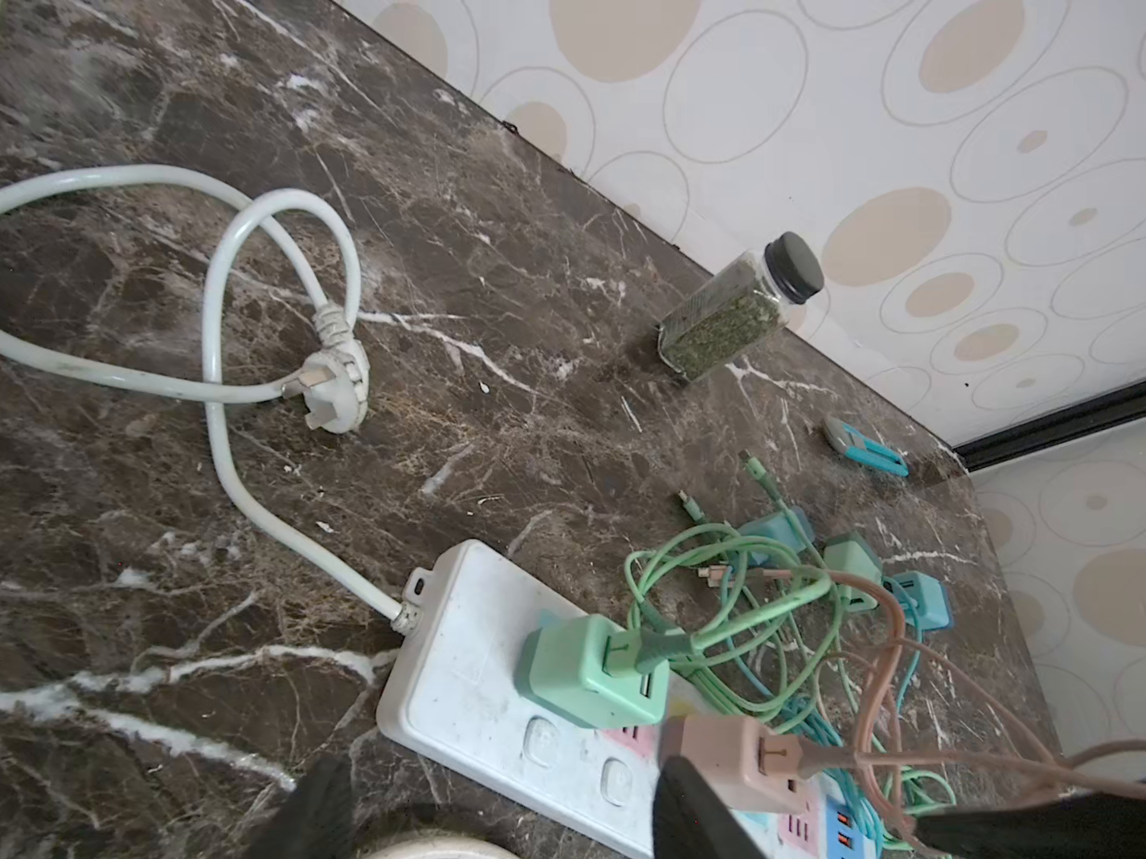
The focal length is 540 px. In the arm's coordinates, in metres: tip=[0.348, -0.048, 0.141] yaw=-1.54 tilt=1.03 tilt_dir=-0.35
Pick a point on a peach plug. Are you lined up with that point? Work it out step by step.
Peach plug: at (730, 749)
Where the gripper would land, going straight down: (302, 779)
Gap right in the image ≈ 0.150 m
Gap up in the image ≈ 0.008 m
Image right, in the arm's axes = (cos(yaw), sin(yaw)) = (cos(-1.54), sin(-1.54)) = (0.031, -1.000)
Image up, in the arm's axes = (-sin(yaw), cos(yaw)) = (1.000, 0.031)
Move = gap right * image right + gap up * image up = 0.150 * (0.031, -1.000) + 0.008 * (1.000, 0.031) = (0.013, -0.150) m
Goal = tip + move = (0.348, -0.048) + (0.013, -0.150) = (0.361, -0.198) m
Length of the move = sqrt(0.013^2 + (-0.150)^2) = 0.151 m
Lined up (within 0.02 m)? 0.151 >= 0.02, so no
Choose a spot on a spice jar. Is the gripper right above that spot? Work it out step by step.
Spice jar: at (738, 307)
Where the gripper would land, going straight down: (302, 779)
Gap right in the image ≈ 0.228 m
Gap up in the image ≈ 0.259 m
Image right, in the arm's axes = (cos(yaw), sin(yaw)) = (cos(-1.54), sin(-1.54)) = (0.031, -1.000)
Image up, in the arm's axes = (-sin(yaw), cos(yaw)) = (1.000, 0.031)
Move = gap right * image right + gap up * image up = 0.228 * (0.031, -1.000) + 0.259 * (1.000, 0.031) = (0.266, -0.220) m
Goal = tip + move = (0.348, -0.048) + (0.266, -0.220) = (0.614, -0.268) m
Length of the move = sqrt(0.266^2 + (-0.220)^2) = 0.345 m
Lined up (within 0.02 m)? 0.345 >= 0.02, so no
